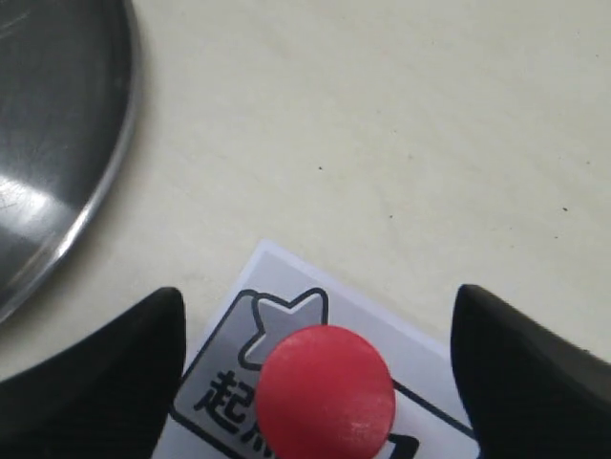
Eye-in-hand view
Q1. What distance separates point (562,421) from the camera?
A1. Depth: 0.072 m.

Q2. Point (478,289) nearer to the lens than point (585,360)? Return a boolean.
A2. False

Q3. distance from point (585,360) to point (395,43)?
A3. About 0.181 m apart.

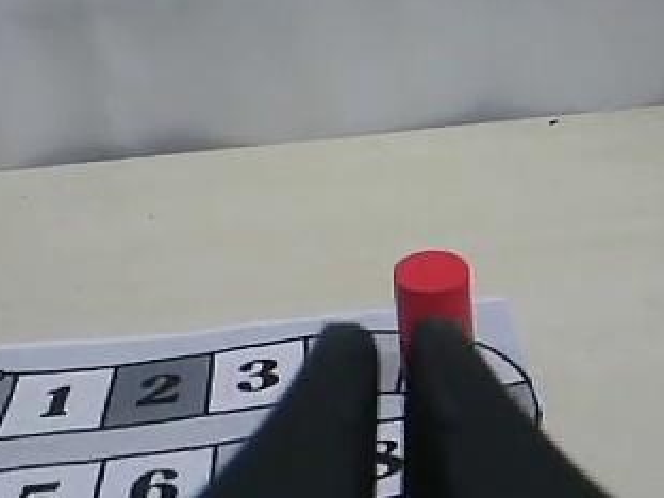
Q4. What distance separates point (5,418) from the camera?
A4. Depth: 0.495 m.

Q5. Point (11,120) nearer to the lens than point (98,356)? Return a boolean.
A5. False

Q6. distance from point (277,188) to point (11,120)?
A6. About 0.193 m apart.

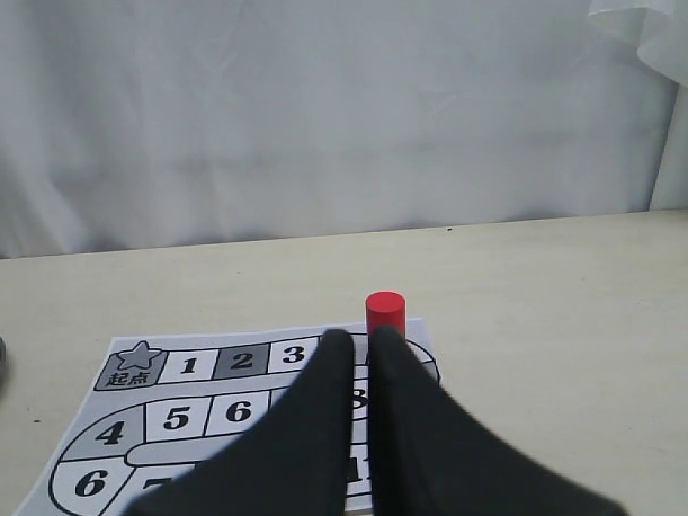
Q7. What distance separates point (590,345) from the camera?
A7. Depth: 0.494 m.

Q8. Point (456,176) nearer to the lens than point (461,321)? Return a boolean.
A8. False

Q9. distance from point (590,345) to point (18,469)?
A9. About 0.464 m apart.

